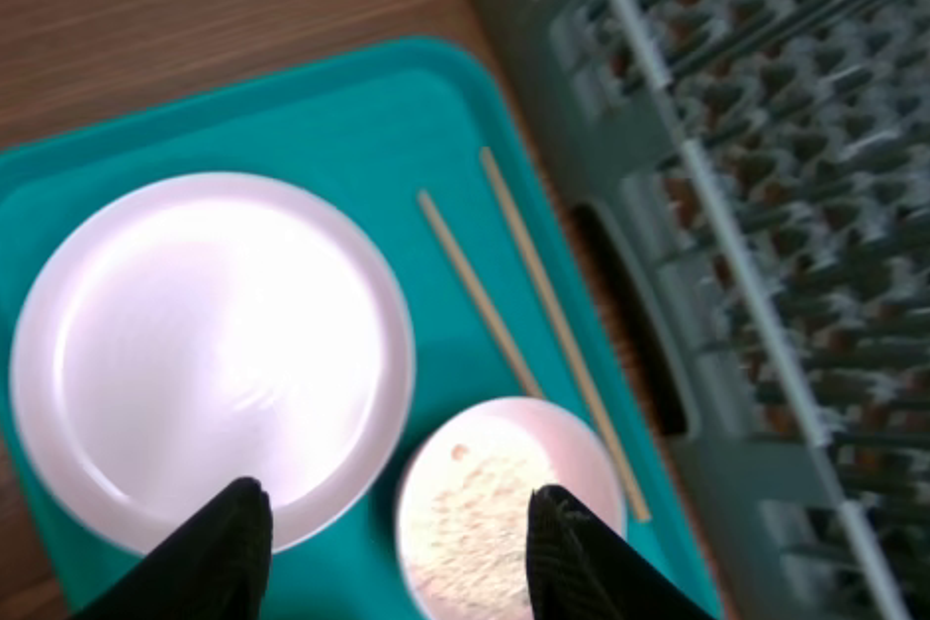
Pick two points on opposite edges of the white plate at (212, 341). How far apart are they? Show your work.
Actual size: about 18.6 cm
Edge pixels: (12, 364), (414, 358)
Size in pixels = sqrt((414 - 12)^2 + (364 - 358)^2) = 402 px
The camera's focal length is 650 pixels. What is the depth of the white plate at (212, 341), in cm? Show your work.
Depth = focal length * actual size / size in pixels = 650 * 18.6 / 402 = 30.1 cm
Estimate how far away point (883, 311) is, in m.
0.448
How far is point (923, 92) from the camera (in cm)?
47.2
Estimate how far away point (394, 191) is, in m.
0.371
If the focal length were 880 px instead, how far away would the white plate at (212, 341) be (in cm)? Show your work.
Depth = focal length * actual size / size in pixels = 880 * 18.6 / 402 = 40.7 cm
